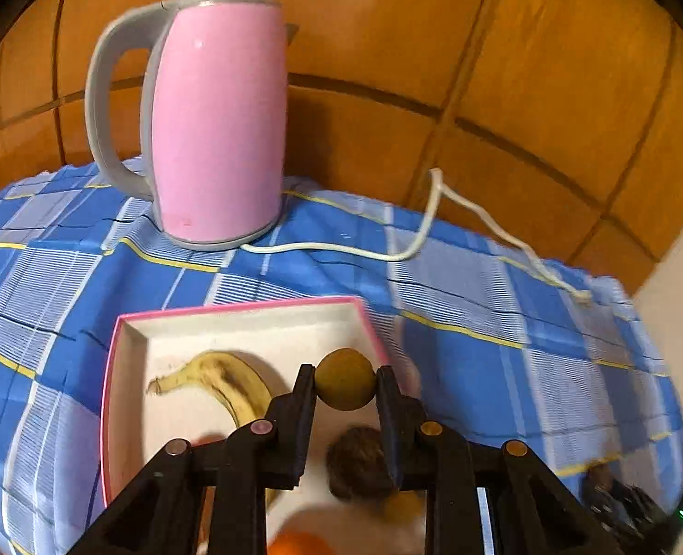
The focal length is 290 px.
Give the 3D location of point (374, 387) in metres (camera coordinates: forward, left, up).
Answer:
(0.106, -0.013, -0.043)

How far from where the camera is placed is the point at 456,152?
1.219ft

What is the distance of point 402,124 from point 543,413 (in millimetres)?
400

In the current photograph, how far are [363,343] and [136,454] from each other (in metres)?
0.182

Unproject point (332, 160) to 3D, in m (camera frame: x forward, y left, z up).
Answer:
(0.398, 0.013, 0.174)

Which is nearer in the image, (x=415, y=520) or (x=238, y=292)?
(x=415, y=520)

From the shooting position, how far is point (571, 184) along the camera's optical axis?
360 millimetres

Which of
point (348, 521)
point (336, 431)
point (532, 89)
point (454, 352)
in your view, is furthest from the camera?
point (532, 89)

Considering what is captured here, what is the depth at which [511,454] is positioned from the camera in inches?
2.23

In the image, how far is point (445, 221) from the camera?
0.441 metres

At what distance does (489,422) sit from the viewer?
199 mm

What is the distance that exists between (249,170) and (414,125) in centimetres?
25.0

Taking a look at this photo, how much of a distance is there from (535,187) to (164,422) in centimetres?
56.1

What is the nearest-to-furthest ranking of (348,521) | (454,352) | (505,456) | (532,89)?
(505,456) < (348,521) < (454,352) < (532,89)

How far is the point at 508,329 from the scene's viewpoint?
28.8cm

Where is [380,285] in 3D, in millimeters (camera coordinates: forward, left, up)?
(277, -38, -8)

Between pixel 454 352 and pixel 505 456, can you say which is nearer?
pixel 505 456

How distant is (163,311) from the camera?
0.170 metres

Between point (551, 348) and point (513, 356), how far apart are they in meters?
0.087

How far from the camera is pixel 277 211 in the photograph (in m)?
0.301

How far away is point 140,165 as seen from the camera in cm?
36.1

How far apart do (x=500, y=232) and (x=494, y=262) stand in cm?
5.4

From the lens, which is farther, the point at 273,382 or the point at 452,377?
the point at 452,377
